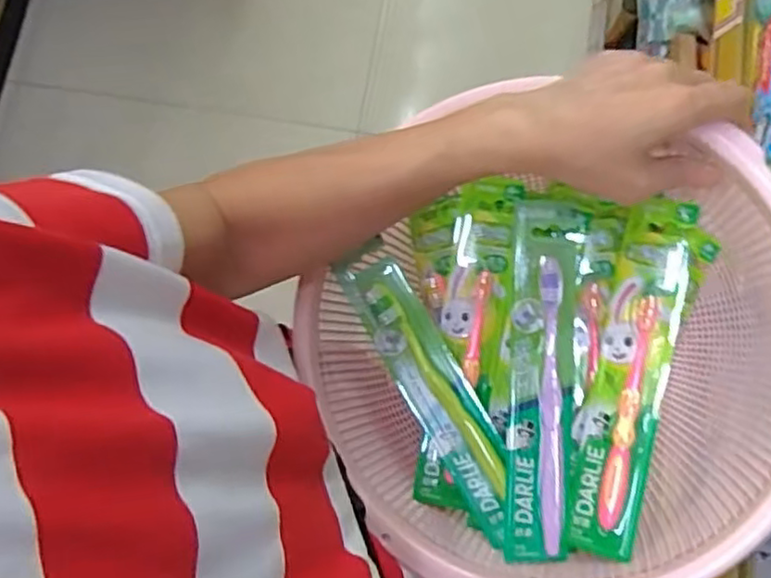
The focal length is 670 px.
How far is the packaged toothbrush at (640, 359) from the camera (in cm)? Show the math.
Edges: (665, 199), (589, 552)
Real size parallel to the image plane: about 22.9 cm
Apparent size = sqrt((665 - 589)^2 + (552 - 199)^2) = 361 px
Distance = focal length * real size / apparent size = 670 * 22.9 / 361 = 42.5 cm
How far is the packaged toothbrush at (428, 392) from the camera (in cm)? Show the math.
Edges: (342, 258), (503, 545)
Real size parallel to the image plane: about 21.6 cm
Apparent size = sqrt((503 - 342)^2 + (545 - 258)^2) = 329 px
Distance = focal length * real size / apparent size = 670 * 21.6 / 329 = 44.0 cm
